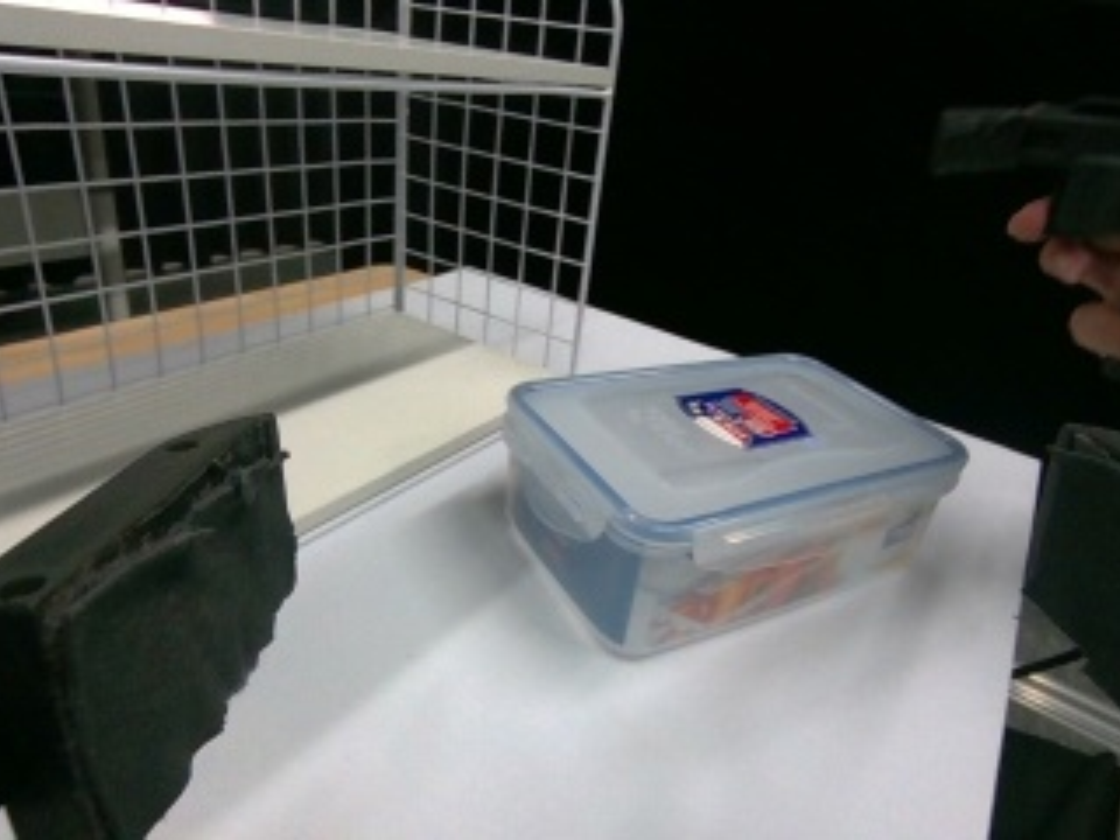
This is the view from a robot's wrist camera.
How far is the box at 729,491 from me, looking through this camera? 28.8 cm.
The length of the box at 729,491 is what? That's around 19.8 cm.
